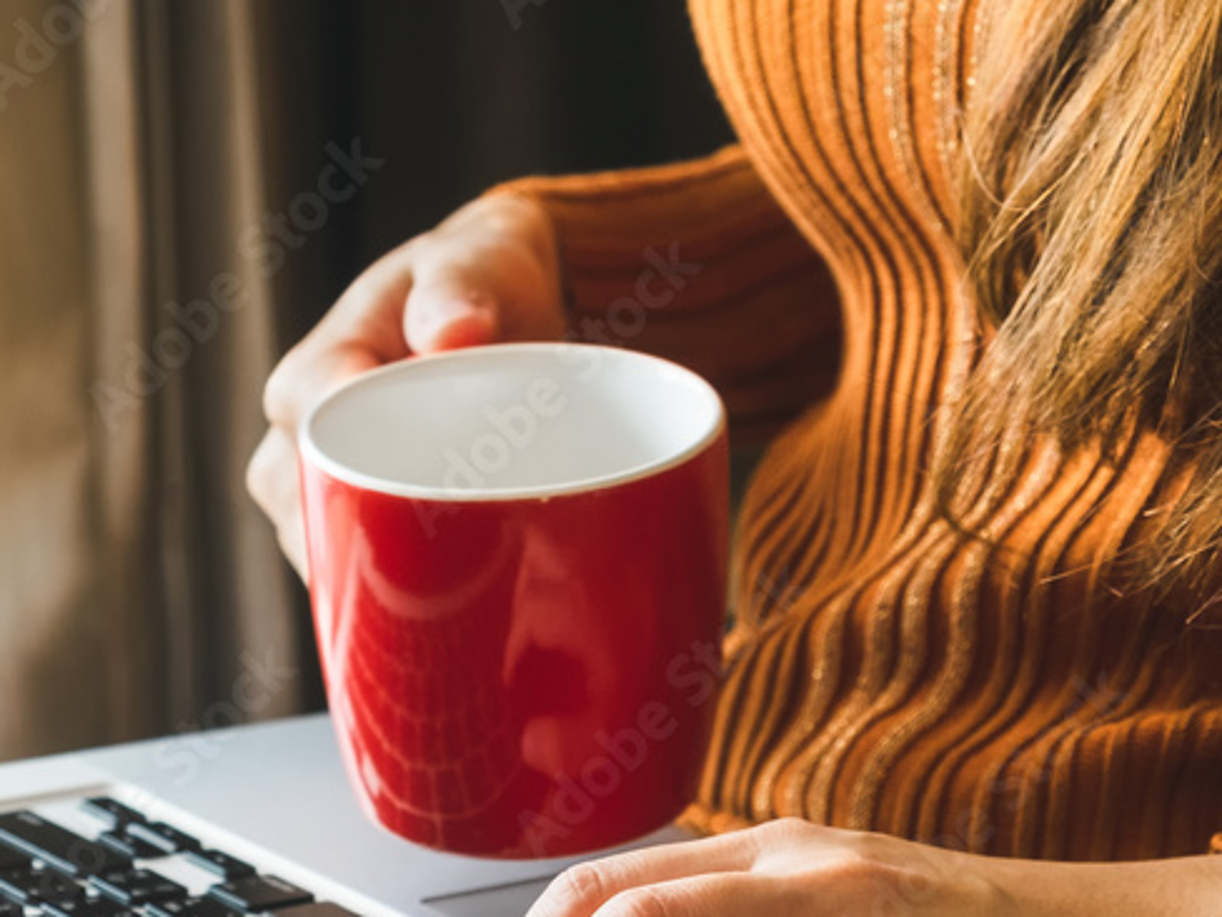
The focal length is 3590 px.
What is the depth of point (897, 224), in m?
0.855
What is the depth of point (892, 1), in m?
0.825
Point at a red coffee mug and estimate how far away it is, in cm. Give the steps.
Position in the image: (522, 592)
Edges: (517, 347), (522, 853)
Size in the image = sqrt((522 - 517)**2 + (853 - 347)**2) = 506 px
Actual size ~ 10.1 cm
Depth = focal length * actual size / size in the image = 3590 * 10.1 / 506 = 71.7 cm
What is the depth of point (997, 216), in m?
0.776
